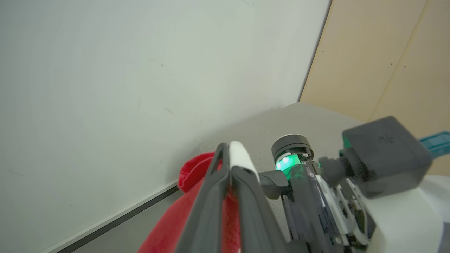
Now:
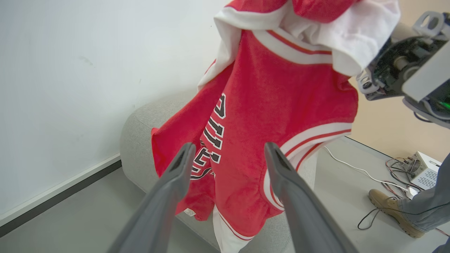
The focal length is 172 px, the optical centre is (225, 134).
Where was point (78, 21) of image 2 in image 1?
[166, 87]
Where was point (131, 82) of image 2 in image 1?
[193, 123]
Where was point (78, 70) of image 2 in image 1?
[162, 118]
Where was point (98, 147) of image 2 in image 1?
[166, 173]
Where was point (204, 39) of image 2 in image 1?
[249, 85]
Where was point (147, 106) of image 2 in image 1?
[205, 143]
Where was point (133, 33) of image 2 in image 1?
[198, 89]
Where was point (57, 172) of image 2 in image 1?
[138, 191]
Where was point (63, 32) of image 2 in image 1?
[157, 95]
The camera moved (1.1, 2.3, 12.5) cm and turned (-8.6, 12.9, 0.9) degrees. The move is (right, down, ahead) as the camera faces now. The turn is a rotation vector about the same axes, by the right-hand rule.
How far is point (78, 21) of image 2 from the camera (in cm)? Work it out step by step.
Match in image 1: (166, 87)
Lens distortion: too large to triangulate
Estimated depth: about 39.0 cm
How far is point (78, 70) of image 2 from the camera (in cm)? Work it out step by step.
Match in image 1: (162, 118)
Lens distortion: too large to triangulate
Estimated depth: about 43.7 cm
